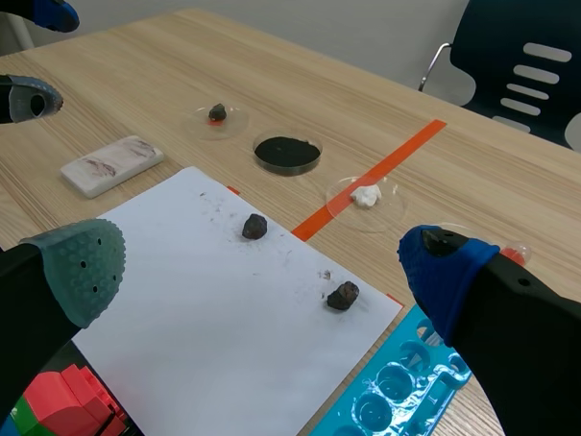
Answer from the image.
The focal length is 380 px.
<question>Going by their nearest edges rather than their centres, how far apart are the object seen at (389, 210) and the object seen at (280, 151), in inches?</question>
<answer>1.4 inches</answer>
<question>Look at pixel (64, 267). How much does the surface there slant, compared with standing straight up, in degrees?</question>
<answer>7°</answer>
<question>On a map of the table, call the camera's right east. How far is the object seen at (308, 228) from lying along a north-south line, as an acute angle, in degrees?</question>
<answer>41°</answer>
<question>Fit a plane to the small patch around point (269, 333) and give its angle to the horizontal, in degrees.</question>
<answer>1°</answer>
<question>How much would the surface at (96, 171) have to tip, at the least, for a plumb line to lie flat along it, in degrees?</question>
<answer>90°</answer>
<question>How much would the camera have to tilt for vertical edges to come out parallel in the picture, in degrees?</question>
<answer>45°</answer>
